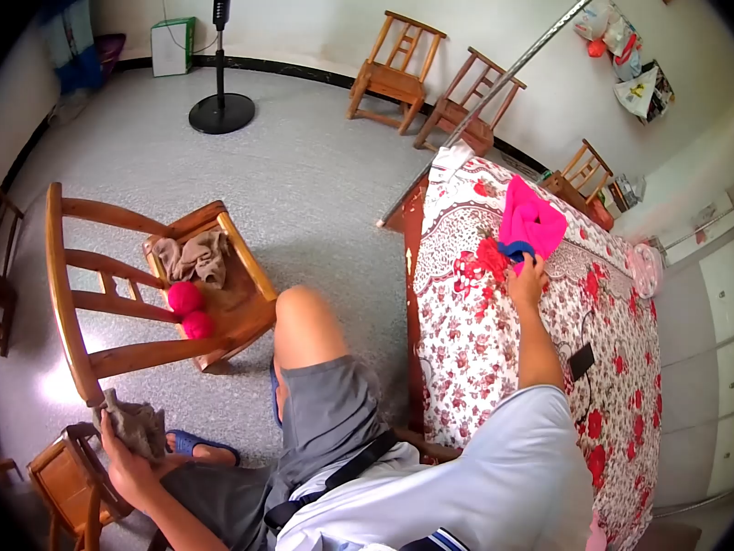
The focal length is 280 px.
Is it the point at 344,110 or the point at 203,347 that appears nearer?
the point at 203,347

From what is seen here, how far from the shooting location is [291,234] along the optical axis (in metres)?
1.057

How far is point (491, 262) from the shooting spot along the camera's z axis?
651 millimetres

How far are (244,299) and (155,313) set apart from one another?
226 millimetres

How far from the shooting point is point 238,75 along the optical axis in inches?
53.65

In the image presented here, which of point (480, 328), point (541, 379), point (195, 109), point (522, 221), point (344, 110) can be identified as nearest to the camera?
point (541, 379)

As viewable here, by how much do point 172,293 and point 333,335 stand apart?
36.6cm

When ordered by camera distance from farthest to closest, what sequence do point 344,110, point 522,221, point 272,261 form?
point 344,110 → point 272,261 → point 522,221

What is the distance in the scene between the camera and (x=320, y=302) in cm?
54.4

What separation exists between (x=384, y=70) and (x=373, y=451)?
1778 millimetres

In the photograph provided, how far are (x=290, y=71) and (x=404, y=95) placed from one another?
0.790m

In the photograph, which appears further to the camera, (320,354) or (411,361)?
(411,361)

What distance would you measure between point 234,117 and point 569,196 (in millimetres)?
2110

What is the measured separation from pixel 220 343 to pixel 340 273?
0.591m

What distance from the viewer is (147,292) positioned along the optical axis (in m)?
0.758

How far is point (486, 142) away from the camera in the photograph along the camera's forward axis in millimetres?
1316

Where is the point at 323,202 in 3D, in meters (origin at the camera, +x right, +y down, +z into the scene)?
(-0.186, -0.305, 1.155)

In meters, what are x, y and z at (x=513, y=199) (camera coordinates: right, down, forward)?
(0.438, -0.230, 0.748)

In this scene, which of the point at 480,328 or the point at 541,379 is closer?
the point at 541,379

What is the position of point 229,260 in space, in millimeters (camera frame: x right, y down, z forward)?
(-341, -36, 640)

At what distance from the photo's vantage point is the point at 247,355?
83.2 cm

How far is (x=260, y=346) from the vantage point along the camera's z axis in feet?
2.819

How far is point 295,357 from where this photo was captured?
513 mm
